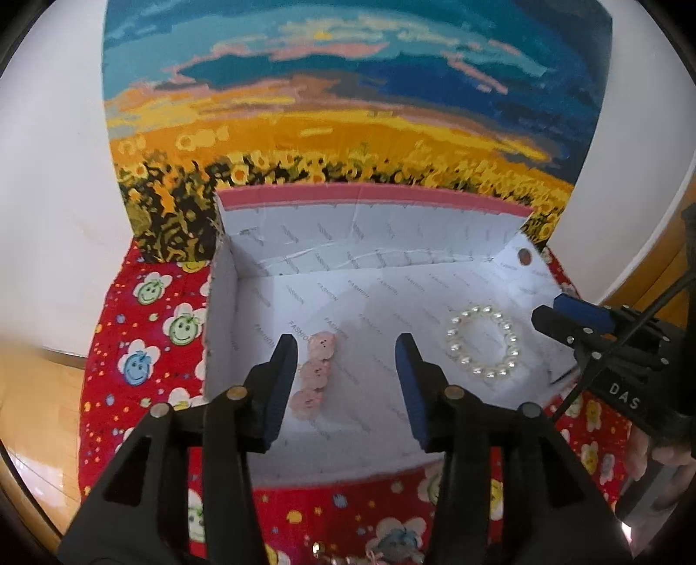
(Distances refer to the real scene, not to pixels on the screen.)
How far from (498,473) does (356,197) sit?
0.757 feet

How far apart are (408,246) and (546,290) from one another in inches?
5.90

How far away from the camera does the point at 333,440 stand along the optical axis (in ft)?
0.47

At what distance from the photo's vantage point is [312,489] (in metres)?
0.12

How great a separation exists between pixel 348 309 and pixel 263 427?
149 millimetres

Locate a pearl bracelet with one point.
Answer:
(483, 341)

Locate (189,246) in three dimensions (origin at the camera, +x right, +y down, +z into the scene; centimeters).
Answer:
(-14.1, -2.8, 21.3)

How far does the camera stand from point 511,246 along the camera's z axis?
0.802 feet

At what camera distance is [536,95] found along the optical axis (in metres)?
0.15

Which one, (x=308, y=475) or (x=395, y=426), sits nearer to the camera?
(x=308, y=475)

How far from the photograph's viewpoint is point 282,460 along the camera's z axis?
13.2cm

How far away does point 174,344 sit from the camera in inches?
6.70

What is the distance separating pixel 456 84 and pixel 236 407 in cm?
23.6

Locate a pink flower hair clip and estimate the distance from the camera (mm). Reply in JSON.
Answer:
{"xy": [315, 369], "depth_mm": 172}

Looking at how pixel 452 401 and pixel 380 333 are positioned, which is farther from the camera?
pixel 380 333

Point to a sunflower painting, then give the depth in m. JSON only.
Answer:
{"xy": [348, 108], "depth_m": 0.161}

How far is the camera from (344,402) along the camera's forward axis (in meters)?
0.16

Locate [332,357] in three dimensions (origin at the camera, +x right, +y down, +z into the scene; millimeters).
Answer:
(-8, 57, 182)

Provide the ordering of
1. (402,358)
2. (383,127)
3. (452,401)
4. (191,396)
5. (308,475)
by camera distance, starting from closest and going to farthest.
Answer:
(452,401) → (402,358) → (308,475) → (191,396) → (383,127)

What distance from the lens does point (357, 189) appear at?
0.560ft
